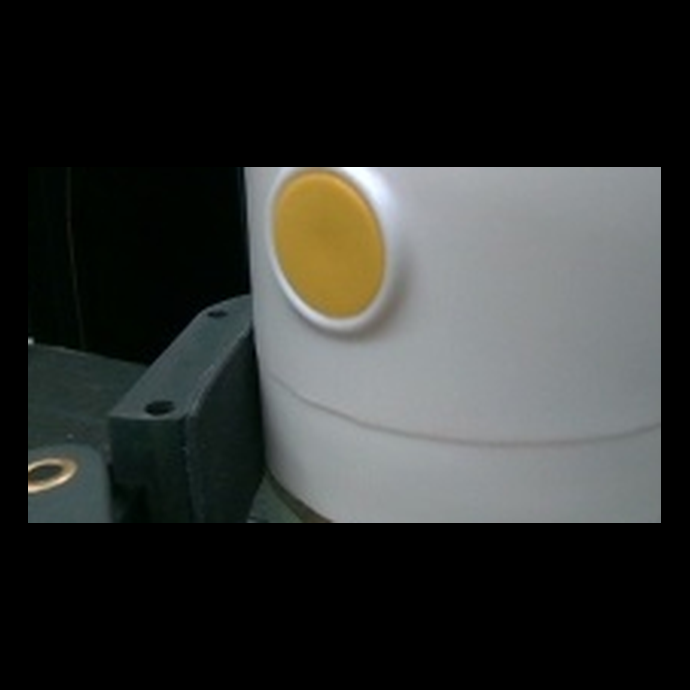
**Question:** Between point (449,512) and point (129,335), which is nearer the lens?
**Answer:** point (449,512)

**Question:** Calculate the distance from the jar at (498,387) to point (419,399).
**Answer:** 0.3 in

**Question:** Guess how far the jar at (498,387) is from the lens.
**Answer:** 2.4 in

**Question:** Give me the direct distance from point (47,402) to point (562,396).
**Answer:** 11.2 in

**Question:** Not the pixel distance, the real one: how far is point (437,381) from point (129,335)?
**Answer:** 56.8 in

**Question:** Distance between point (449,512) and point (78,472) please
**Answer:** 1.5 in

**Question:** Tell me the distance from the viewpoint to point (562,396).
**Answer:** 2.4 in

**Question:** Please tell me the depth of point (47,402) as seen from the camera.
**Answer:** 11.9 in

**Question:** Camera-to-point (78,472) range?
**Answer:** 2.8 in

